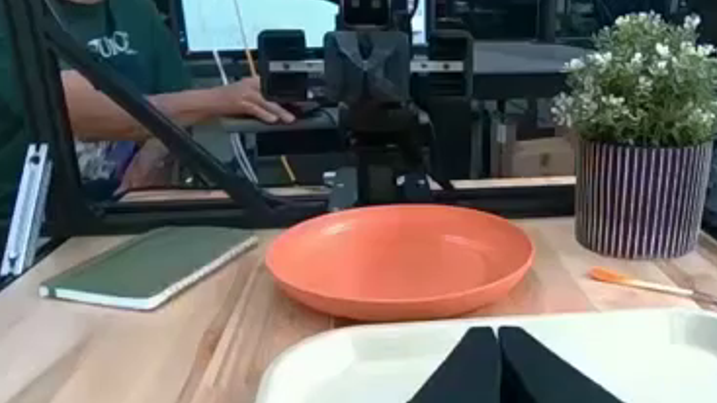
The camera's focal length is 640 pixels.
Which vertical direction in the image is the tray at <692, 366> from the plant pot at <639, 182>? Answer up or down.
down

Does the plant pot at <639, 182> span more than 0.2 meters in width? Answer yes or no.
no

